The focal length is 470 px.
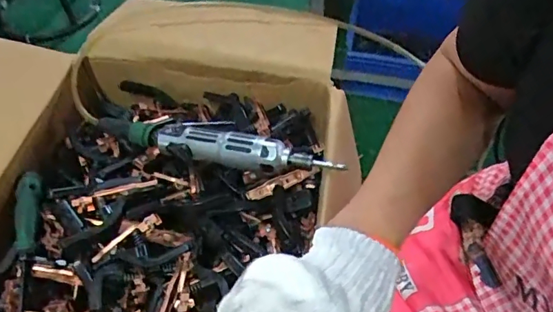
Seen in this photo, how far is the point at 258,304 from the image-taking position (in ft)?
0.855

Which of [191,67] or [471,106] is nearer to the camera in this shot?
[471,106]

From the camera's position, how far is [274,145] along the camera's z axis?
0.514 m

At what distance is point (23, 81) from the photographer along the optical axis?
0.659m

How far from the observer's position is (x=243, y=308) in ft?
0.867

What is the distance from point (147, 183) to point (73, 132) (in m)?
0.154

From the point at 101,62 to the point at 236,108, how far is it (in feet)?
0.622

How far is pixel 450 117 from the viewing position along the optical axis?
350 millimetres

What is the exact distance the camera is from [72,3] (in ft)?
6.929

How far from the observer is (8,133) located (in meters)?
0.723

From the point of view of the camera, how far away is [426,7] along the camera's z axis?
69.18 inches

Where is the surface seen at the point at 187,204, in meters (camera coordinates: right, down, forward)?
(-0.101, 0.056, 0.535)

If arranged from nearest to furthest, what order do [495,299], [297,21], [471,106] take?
[471,106] < [495,299] < [297,21]

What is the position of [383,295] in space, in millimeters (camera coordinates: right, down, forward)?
(61, 80, 269)

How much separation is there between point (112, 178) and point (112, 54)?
0.180 m

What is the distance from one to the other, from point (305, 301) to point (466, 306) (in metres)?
0.201

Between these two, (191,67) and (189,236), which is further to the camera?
(191,67)

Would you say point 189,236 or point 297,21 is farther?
point 297,21

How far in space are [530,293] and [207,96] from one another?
46.6 centimetres

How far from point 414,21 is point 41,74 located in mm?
1421

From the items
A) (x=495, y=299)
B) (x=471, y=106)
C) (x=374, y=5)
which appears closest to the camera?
(x=471, y=106)

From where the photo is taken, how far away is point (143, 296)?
0.477 meters

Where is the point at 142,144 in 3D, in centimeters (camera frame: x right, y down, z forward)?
(-16.2, -1.4, 56.5)
